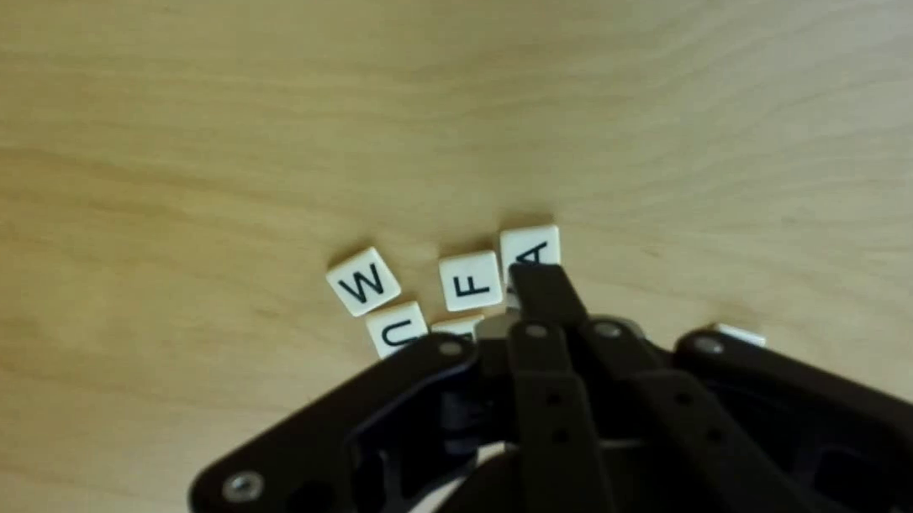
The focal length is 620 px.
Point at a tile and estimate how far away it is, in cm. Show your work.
Position in the image: (533, 241)
Opposite edges: (500, 257), (560, 248)
Span in pixels = sqrt((560 - 500)^2 + (257 - 248)^2) = 61 px
Real span ≈ 1.9 cm
Distance = focal length * real span / span in pixels = 620 * 1.9 / 61 = 19.3 cm
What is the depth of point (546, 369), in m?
0.109
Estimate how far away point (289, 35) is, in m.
0.173
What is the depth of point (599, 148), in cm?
18.8
